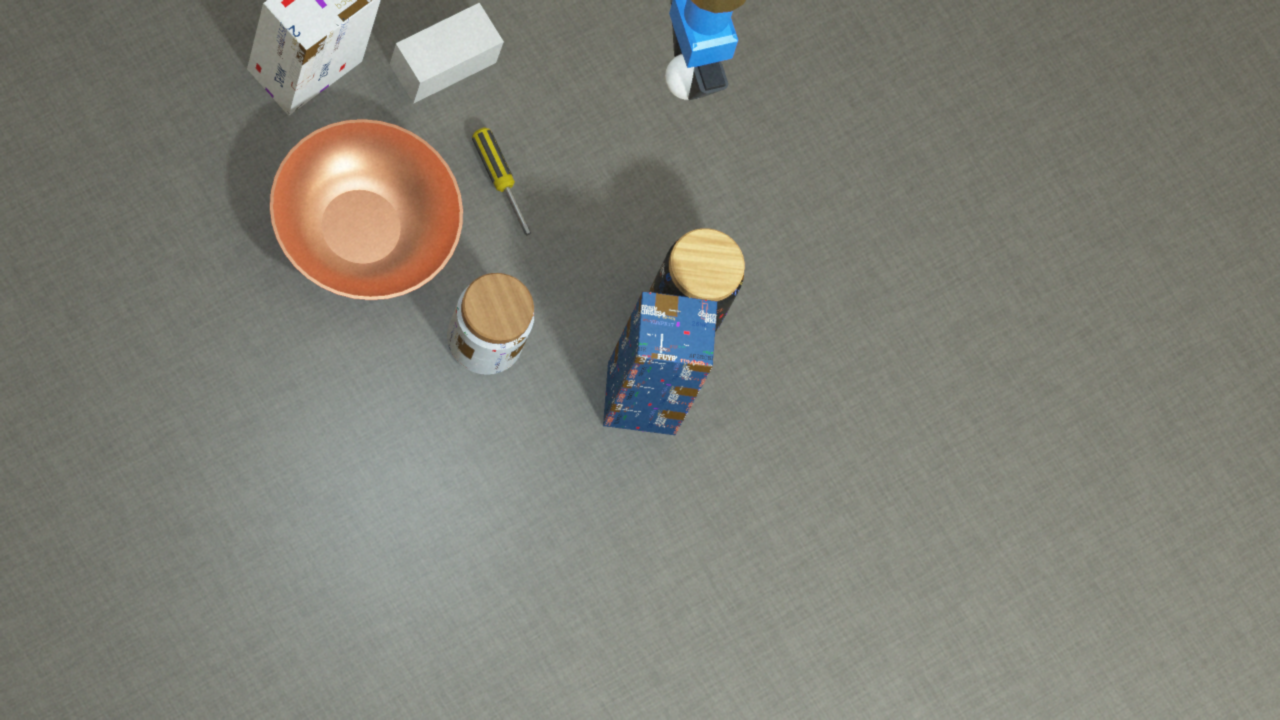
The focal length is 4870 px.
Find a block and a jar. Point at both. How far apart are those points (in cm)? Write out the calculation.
Block: pixel (446, 53), depth ≈ 478.6 cm
Jar: pixel (703, 269), depth ≈ 467.8 cm
Offset across the image ≈ 33.0 cm
Depth offset = 478.6 - 467.8 = 10.8 cm
Total distance = √(offset across the image² + depth offset²) = √(33.0² + 10.8²) = 34.7 cm
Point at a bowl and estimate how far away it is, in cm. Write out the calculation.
Pixel: (366, 209)
Opposite edges: (280, 166), (452, 252)
Size in the image = √((452 - 280)² + (252 - 166)²) = 192 px
Physical size ≈ 18.7 cm
Depth = focal length × physical size / size in the image = 4870 × 18.7 / 192 = 474.3 cm
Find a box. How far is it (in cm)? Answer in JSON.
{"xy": [308, 46], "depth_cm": 464.4}
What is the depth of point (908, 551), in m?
4.75
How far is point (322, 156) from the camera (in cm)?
475.6
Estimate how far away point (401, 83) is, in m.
4.82
